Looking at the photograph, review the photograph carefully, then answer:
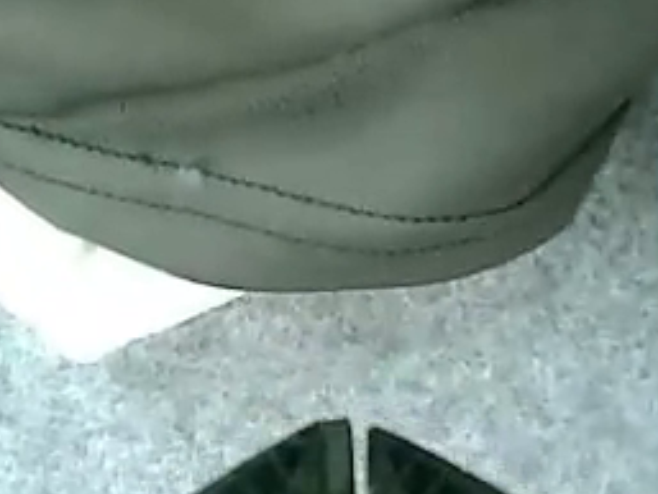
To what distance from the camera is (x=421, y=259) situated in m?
0.17

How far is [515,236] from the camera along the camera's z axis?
0.561ft

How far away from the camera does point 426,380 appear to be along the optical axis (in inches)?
7.63

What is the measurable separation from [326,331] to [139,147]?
0.05m

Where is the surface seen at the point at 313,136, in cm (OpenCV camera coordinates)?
(-0.2, -1.6, 16.4)

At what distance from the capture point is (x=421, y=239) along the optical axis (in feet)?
0.55

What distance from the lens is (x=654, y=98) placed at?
177mm

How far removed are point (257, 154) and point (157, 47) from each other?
0.02 m

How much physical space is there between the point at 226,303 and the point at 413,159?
0.06m

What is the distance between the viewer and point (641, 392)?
186mm

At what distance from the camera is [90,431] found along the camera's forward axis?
0.21 metres

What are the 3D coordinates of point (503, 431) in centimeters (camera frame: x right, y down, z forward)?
(2.9, 3.1, 19.2)

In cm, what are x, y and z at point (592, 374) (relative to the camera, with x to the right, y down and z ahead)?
(4.3, 2.1, 18.7)

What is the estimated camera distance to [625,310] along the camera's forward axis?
7.23 inches

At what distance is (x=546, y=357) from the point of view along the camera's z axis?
0.19 m
